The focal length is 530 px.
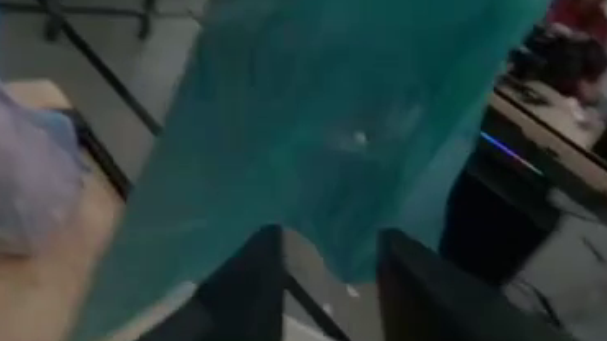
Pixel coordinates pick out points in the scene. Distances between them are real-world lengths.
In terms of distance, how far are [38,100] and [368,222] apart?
0.879 m

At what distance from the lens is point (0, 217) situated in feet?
2.019

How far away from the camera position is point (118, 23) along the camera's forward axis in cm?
300.6

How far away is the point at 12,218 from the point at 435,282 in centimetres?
66.2

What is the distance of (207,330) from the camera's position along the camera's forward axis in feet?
0.208

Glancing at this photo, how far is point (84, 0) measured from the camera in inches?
116.74

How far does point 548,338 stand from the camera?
62 millimetres

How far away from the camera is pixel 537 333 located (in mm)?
64

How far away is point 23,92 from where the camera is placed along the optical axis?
0.873 m

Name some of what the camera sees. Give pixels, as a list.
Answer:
- teal bag (369,94)

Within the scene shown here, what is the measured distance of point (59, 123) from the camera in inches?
28.01

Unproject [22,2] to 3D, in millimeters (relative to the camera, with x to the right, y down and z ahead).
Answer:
(-1475, -881, 2640)

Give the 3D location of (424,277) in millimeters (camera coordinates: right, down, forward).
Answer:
(18, 16, 79)

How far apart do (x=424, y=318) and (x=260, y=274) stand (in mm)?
25
